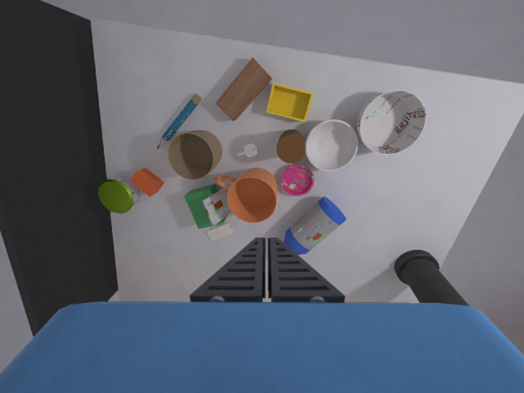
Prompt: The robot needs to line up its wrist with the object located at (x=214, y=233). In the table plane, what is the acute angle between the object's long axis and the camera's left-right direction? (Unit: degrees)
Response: 26

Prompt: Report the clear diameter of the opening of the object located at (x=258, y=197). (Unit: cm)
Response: 9.4

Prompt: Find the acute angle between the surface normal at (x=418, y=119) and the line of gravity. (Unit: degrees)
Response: 84

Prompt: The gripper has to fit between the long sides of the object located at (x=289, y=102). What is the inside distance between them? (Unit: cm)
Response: 4.5

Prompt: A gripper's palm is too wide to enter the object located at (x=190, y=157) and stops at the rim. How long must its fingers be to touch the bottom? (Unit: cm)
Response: 7.1

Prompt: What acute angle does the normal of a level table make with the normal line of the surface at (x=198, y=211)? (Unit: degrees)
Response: 0

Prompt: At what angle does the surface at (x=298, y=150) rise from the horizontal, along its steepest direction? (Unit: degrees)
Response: 0

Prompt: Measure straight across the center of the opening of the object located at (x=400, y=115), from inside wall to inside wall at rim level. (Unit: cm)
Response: 10.5

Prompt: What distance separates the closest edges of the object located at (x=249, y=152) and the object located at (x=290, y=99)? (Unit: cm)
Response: 6.9

